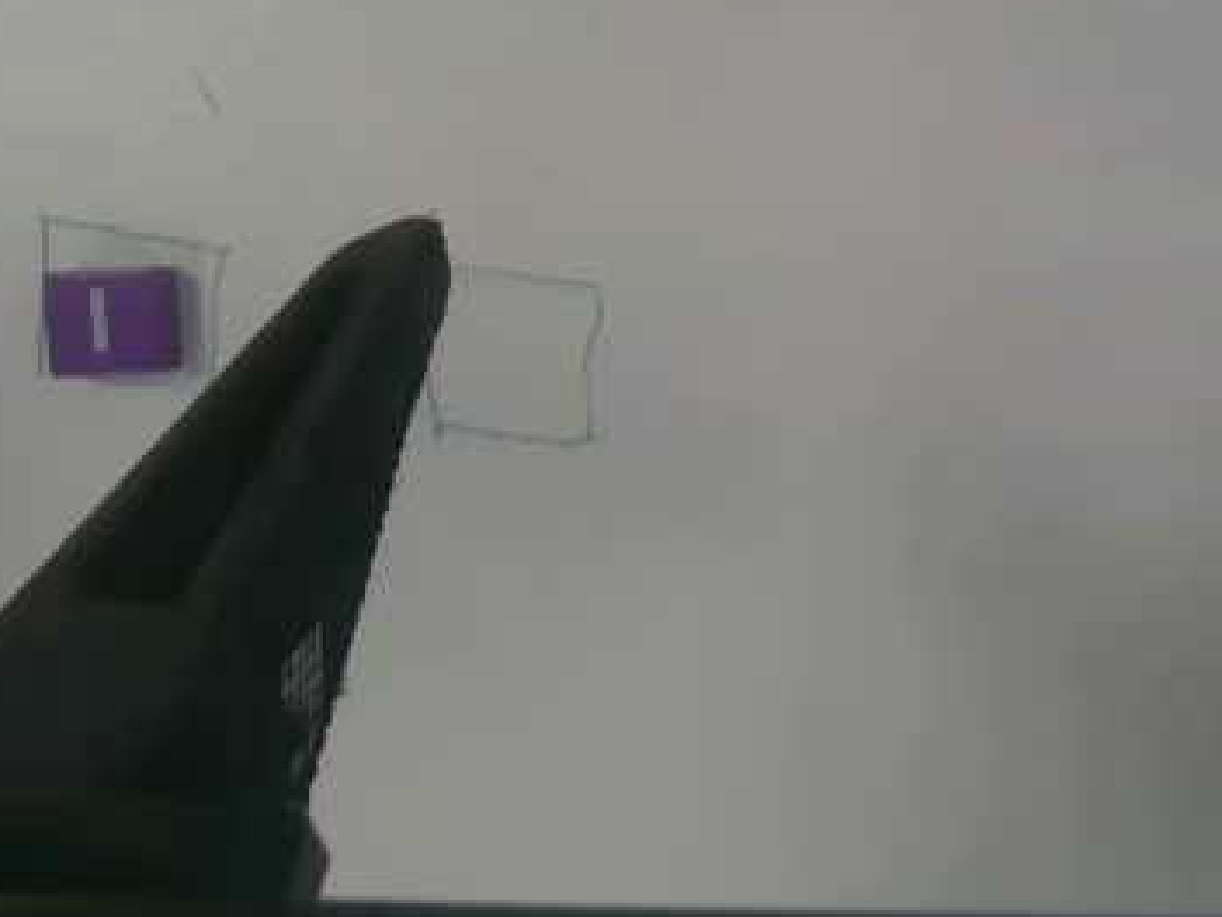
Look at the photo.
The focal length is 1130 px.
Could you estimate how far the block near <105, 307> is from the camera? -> around 30.9 centimetres
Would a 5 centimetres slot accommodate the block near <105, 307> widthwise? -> yes
